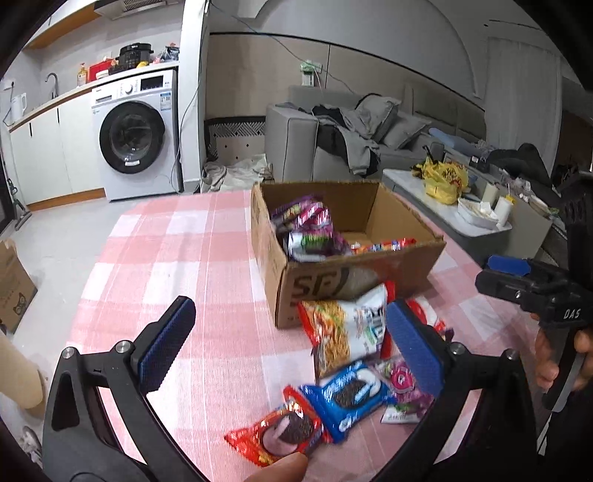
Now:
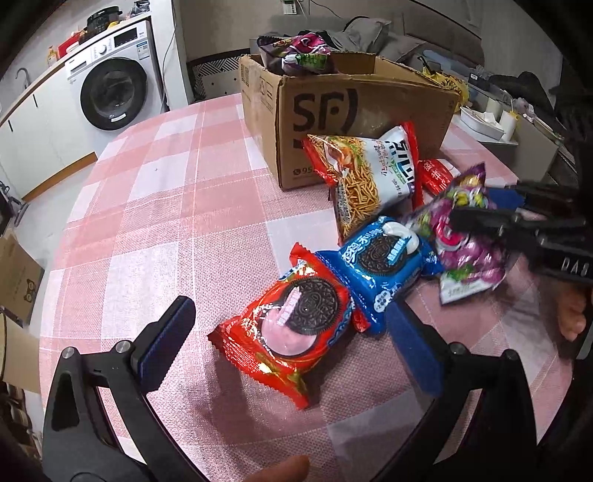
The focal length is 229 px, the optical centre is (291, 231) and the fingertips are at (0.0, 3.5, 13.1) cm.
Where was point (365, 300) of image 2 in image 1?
[334, 423]
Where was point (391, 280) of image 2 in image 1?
[354, 412]
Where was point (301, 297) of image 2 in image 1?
[289, 423]
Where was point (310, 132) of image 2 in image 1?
[304, 299]
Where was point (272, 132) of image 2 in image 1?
[274, 293]
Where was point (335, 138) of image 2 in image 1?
[324, 309]
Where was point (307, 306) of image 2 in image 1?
[292, 428]
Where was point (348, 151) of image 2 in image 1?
[331, 323]
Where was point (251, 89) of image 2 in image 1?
[260, 231]
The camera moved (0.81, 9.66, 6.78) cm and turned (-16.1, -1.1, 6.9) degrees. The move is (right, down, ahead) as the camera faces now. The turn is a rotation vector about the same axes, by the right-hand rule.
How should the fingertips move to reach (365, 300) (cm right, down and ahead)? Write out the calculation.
Match in image 1: (334, 423)
Lens distortion: too large to triangulate
Depth by eye ≈ 14.6 cm
Right of the camera ≈ 5.1 cm
Down from the camera ≈ 4.8 cm
Offset = (right, down, depth) - fingertips = (5.1, 4.8, 14.6) - (0.0, 3.5, 13.1) = (5.1, 1.3, 1.5) cm
Between the fingers? no
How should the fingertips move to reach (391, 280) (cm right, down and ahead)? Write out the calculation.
Match in image 1: (354, 412)
Lens distortion: too large to triangulate
Depth by eye ≈ 15.0 cm
Right of the camera ≈ 7.2 cm
Down from the camera ≈ 3.6 cm
Offset = (right, down, depth) - fingertips = (7.2, 3.6, 15.0) - (0.0, 3.5, 13.1) = (7.2, 0.1, 1.9) cm
Between the fingers? no
